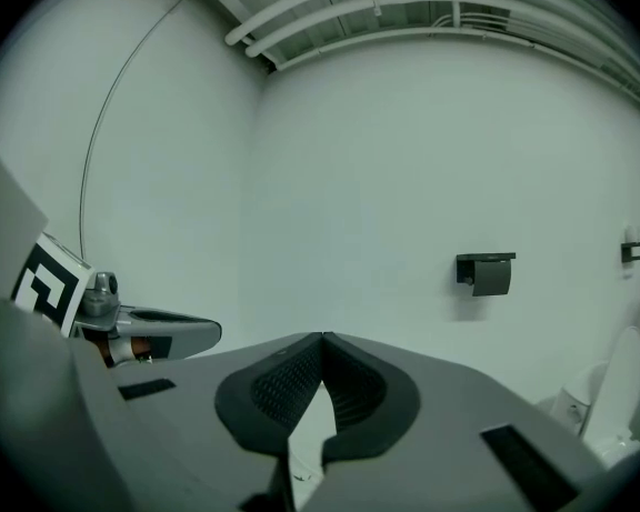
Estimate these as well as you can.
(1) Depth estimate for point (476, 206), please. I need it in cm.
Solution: Looks like 47.1cm.
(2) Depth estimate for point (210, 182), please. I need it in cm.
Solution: Looks like 74.2cm.
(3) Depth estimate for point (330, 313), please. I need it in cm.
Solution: Looks like 69.4cm.
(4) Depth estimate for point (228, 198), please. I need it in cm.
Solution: Looks like 85.1cm.
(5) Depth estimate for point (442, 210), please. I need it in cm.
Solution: Looks like 52.7cm.
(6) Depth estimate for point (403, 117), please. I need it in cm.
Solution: Looks like 58.4cm.
